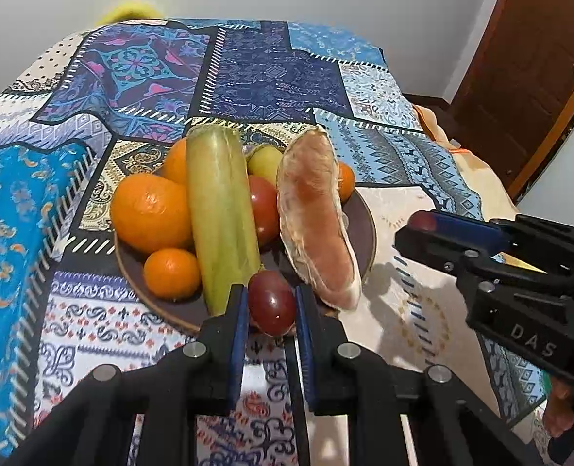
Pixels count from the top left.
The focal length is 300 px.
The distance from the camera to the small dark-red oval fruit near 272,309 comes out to 11.1 centimeters.
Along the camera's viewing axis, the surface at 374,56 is 47.2 centimeters out.
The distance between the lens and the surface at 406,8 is 118.3 centimeters.
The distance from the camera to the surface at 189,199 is 15.9 centimeters.
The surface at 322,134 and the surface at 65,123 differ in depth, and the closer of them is the surface at 322,134.
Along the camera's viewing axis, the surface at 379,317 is 20.1 centimeters out.
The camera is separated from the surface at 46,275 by 15.6 centimeters.
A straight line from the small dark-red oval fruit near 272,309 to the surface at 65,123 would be 28.2 centimeters long.
